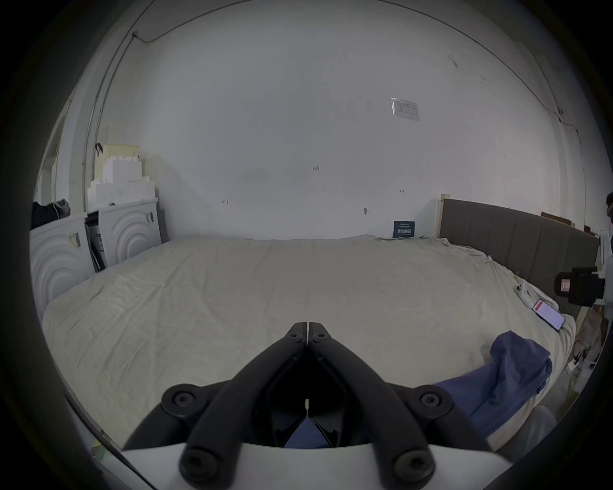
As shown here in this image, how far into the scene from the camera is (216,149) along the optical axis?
1.08 m

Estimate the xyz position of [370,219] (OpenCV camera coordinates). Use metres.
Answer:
(0.435, -0.182, 1.191)

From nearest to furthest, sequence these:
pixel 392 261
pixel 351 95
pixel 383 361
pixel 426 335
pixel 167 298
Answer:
pixel 383 361
pixel 426 335
pixel 167 298
pixel 392 261
pixel 351 95

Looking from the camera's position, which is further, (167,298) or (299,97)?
(299,97)

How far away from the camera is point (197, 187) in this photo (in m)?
1.16

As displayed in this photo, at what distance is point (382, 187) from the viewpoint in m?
1.13

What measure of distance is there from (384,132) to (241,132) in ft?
3.23

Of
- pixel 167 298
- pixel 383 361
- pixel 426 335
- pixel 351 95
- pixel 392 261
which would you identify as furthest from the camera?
pixel 351 95

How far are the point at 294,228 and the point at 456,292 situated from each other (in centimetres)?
100.3

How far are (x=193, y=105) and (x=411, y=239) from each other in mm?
1935

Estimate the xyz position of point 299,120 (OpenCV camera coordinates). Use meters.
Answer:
(-0.049, -0.832, 1.015)

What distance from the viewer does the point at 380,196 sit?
114.4cm

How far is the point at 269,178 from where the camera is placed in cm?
113.5

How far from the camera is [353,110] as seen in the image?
38.51 inches

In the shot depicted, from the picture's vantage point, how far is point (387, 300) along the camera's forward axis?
46.3 cm

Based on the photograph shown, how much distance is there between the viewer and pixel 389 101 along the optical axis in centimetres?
93.6

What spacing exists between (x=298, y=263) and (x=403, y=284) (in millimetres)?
412

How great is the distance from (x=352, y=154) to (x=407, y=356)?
3.767 feet

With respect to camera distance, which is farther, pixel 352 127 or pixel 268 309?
pixel 352 127

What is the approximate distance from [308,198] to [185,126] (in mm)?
1177

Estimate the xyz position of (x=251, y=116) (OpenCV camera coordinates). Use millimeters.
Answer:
(-384, -891, 1008)

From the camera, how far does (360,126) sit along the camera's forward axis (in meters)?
1.01

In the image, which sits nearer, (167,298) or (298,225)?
(167,298)
